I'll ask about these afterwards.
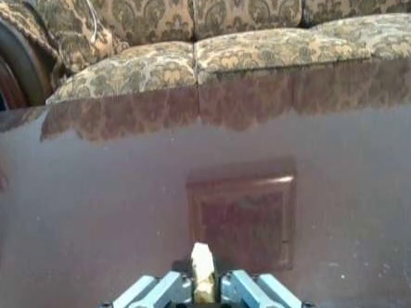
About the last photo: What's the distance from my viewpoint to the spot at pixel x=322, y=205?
Roughly 26.6cm.
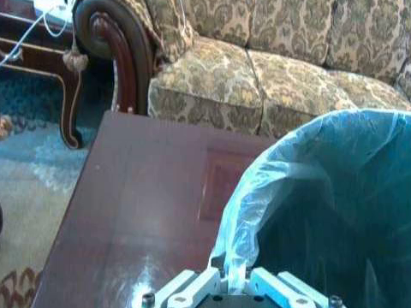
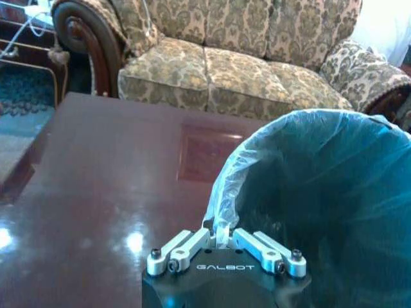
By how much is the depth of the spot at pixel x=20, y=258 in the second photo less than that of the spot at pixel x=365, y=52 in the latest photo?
55.1cm.
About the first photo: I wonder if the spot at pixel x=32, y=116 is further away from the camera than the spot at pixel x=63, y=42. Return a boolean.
False
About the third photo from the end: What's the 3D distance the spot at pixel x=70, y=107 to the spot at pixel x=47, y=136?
Roughly 12.7cm.
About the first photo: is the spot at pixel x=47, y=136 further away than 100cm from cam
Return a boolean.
False
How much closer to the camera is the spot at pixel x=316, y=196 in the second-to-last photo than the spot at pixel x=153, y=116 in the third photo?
52.2cm.
